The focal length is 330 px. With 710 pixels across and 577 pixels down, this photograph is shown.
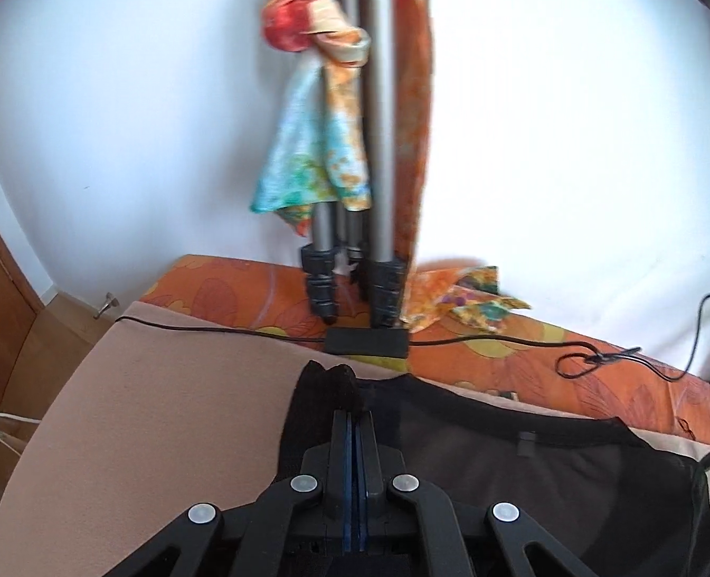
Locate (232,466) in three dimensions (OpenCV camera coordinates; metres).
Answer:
(-0.084, 0.119, 0.186)

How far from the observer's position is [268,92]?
0.22 metres

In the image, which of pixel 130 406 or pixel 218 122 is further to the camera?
pixel 218 122

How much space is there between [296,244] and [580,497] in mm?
333

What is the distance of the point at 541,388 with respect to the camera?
216mm

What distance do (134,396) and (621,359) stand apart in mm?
454

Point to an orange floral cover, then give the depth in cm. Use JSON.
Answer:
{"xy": [580, 367], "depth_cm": 22.4}

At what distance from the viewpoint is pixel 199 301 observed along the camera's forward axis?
32.5 cm

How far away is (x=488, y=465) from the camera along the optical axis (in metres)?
0.17

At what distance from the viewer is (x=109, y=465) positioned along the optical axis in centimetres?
18.1

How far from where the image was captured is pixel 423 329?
272 mm

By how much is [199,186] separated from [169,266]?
0.651ft

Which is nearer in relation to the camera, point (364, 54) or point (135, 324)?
point (364, 54)

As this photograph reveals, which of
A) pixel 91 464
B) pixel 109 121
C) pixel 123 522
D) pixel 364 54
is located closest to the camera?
pixel 364 54

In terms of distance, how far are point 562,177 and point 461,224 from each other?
0.09m

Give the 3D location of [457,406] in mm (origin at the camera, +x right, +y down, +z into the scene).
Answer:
(72, 80, 206)

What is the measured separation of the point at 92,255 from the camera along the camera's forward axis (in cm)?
56.9

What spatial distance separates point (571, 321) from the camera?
249 mm

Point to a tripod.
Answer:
[374,177]
